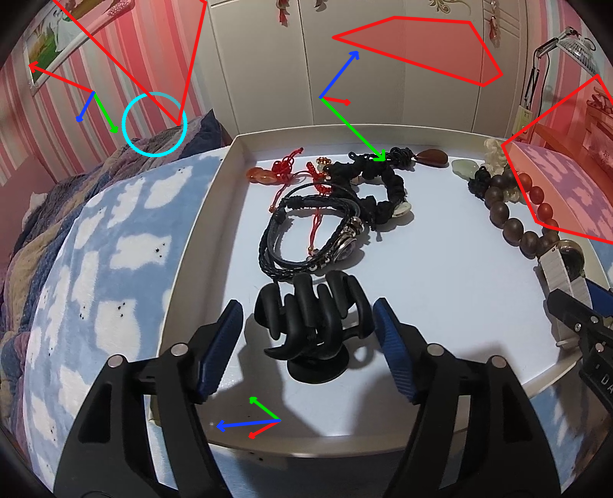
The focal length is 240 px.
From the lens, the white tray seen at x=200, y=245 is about 13.5 cm away.
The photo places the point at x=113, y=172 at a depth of 81.8 cm.
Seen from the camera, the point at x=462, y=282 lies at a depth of 12.9 cm.
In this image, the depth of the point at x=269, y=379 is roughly 10.8 cm.
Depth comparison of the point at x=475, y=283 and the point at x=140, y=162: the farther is the point at x=140, y=162.
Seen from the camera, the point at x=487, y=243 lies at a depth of 14.4 cm.
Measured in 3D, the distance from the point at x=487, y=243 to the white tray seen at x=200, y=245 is 20.6 cm.
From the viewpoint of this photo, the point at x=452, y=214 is 16.5 cm away.
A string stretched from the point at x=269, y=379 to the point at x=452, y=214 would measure 17.7 cm.
